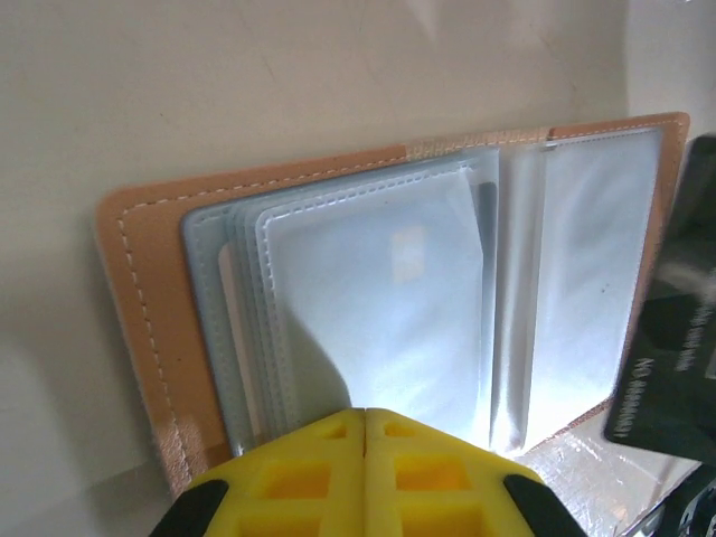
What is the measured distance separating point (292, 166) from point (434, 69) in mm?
38

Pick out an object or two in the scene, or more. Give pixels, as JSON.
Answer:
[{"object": "black card", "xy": [670, 337]}]

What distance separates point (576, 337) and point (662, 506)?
0.768ft

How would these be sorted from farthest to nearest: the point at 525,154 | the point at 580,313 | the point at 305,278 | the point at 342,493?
the point at 580,313, the point at 525,154, the point at 305,278, the point at 342,493

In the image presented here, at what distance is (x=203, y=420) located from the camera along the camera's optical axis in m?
0.08

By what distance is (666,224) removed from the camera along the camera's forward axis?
154mm

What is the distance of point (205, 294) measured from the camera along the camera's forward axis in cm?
7.6

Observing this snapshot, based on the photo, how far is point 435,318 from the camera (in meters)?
0.10

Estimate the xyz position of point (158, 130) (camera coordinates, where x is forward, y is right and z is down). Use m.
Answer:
(0.068, -0.031, -0.021)

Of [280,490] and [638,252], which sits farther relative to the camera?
[638,252]

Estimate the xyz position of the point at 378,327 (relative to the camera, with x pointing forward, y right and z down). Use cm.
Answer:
(9.5, 0.4, 1.3)

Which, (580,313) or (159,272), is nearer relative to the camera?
(159,272)

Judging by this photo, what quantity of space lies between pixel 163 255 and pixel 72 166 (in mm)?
18

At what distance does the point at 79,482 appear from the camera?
7.6 cm

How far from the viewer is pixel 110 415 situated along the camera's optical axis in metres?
0.08

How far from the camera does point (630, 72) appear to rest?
13.0cm

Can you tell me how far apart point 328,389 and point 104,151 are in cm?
6.0

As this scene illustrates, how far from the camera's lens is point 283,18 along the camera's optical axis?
0.07 m
